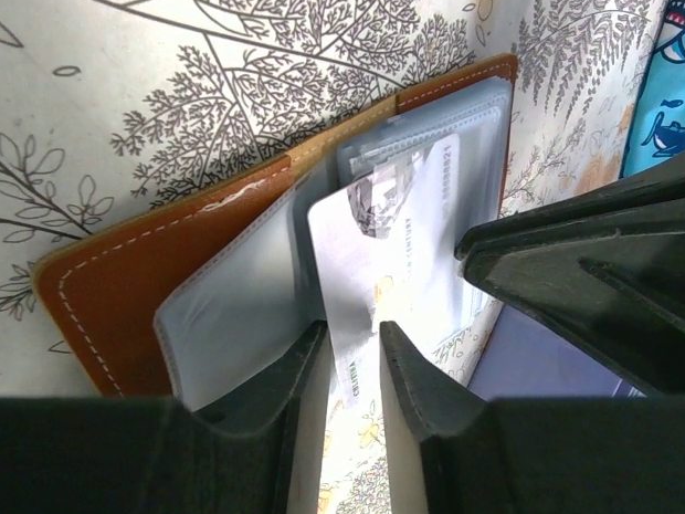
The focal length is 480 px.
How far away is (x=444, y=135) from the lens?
13.8cm

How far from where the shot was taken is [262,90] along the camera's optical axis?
4.21 inches

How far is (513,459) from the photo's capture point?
34 mm

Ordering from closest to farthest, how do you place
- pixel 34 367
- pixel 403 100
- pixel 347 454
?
1. pixel 34 367
2. pixel 403 100
3. pixel 347 454

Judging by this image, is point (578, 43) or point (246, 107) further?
point (578, 43)

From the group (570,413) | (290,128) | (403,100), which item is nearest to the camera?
(570,413)

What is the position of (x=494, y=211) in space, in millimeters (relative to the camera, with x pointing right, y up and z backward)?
(58, 17, -180)

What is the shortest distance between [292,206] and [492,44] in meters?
0.098

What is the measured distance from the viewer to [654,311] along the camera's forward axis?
0.445 feet

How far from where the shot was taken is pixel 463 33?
0.149 metres

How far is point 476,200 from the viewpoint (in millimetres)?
164

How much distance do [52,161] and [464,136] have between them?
108 millimetres

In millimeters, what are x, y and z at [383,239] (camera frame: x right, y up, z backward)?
(12, 5, -137)

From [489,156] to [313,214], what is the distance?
0.244ft

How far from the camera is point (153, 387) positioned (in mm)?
111

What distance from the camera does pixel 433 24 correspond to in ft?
0.453

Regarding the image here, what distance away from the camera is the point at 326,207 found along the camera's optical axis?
11.8cm

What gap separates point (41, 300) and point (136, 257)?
18mm

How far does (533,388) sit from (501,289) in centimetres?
14.1

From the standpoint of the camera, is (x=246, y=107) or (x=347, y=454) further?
(x=347, y=454)

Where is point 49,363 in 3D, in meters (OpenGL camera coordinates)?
(-0.059, -0.021, -0.097)

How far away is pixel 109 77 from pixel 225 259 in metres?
0.043

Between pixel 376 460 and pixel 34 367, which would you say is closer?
pixel 34 367
